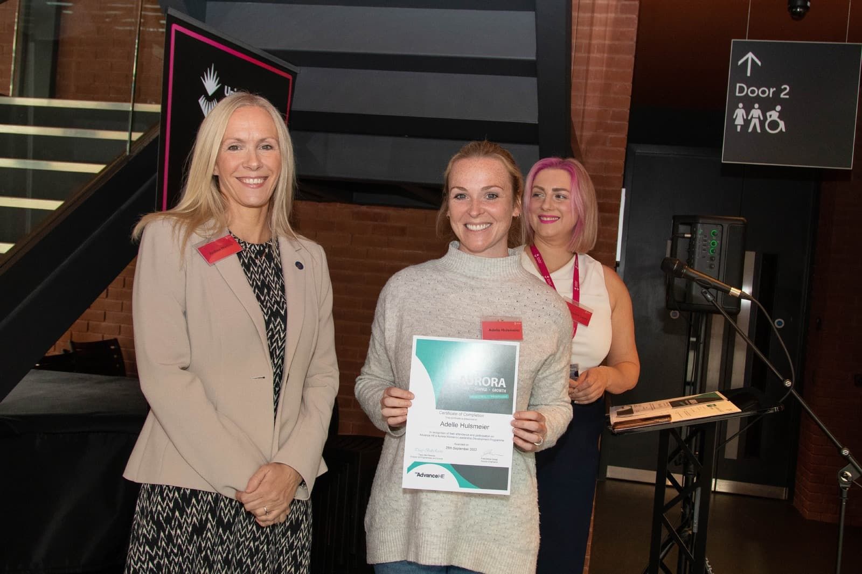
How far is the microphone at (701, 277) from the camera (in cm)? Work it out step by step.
Edge pixels: (662, 262), (753, 300)
Actual size across the view ≈ 37.1 cm
Apparent size = sqrt((753 - 662)^2 + (300 - 262)^2) = 99 px
Focal length ≈ 790 px
Depth = focal length * actual size / apparent size = 790 * 37.1 / 99 = 296.1 cm
